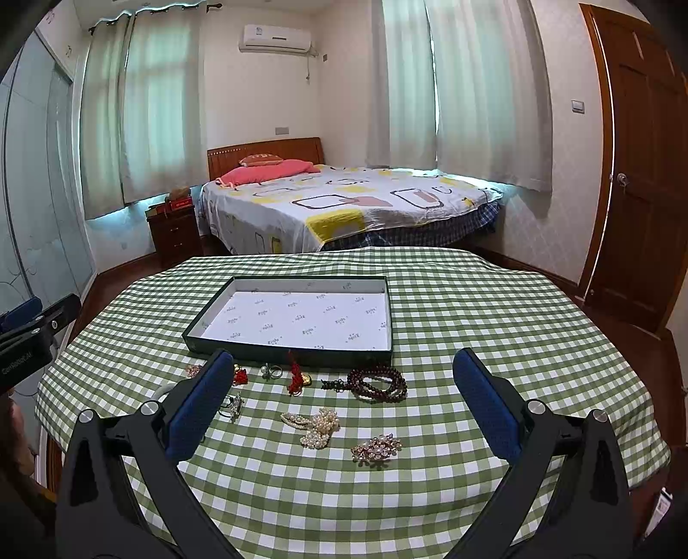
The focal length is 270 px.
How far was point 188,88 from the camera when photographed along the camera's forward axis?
5.680 feet

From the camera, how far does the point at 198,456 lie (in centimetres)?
22.0

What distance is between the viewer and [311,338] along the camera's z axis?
16.31 inches

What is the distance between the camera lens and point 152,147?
70.17 inches

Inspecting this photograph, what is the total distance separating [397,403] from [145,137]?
109.31 inches

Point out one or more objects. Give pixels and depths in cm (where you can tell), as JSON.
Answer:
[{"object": "red tassel charm", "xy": [296, 377], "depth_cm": 32.9}, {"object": "pearl hair clip", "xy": [316, 428], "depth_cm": 25.9}, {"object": "wooden door", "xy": [640, 171]}, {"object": "dark red bead string", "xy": [381, 382]}, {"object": "rhinestone brooch", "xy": [376, 447], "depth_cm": 23.3}]

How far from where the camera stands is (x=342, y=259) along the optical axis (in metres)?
0.718

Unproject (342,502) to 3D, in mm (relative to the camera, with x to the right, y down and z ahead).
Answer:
(-2, 215, 185)

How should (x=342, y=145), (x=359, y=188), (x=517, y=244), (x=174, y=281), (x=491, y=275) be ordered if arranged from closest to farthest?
(x=491, y=275)
(x=174, y=281)
(x=359, y=188)
(x=517, y=244)
(x=342, y=145)

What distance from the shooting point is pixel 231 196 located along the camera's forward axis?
1.495 metres

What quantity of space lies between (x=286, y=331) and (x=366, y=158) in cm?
233.8

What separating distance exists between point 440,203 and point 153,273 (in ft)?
7.516

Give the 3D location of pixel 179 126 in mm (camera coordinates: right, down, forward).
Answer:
(-1576, -1441, 1870)

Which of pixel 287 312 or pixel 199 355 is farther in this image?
pixel 287 312

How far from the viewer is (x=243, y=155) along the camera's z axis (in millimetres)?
2430

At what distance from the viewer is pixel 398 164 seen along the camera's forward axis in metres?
2.058

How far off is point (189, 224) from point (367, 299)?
2.157 metres
